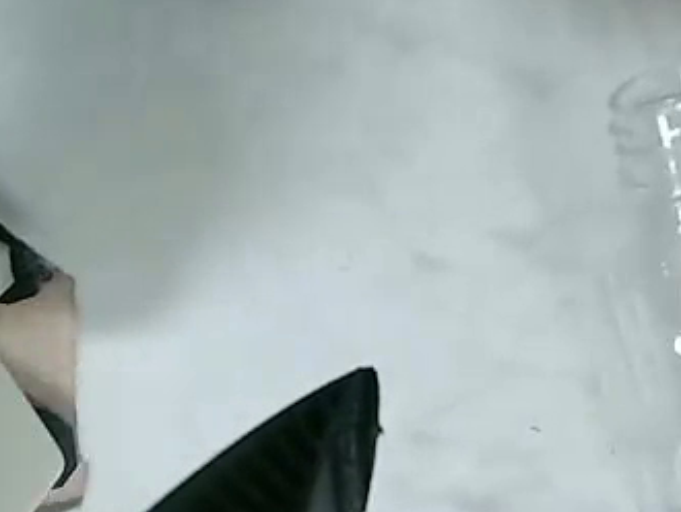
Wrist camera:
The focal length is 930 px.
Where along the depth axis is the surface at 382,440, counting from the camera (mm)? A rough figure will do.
205 mm
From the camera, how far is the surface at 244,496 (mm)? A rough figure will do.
108 mm
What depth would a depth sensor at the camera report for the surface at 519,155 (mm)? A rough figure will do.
169 mm
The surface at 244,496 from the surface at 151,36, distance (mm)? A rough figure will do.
101 mm
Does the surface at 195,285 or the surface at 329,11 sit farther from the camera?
The surface at 195,285
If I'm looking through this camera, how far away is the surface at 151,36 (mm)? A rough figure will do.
179 mm
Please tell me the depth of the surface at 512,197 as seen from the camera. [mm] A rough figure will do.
173 mm
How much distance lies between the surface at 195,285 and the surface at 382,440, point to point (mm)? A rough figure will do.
53 mm
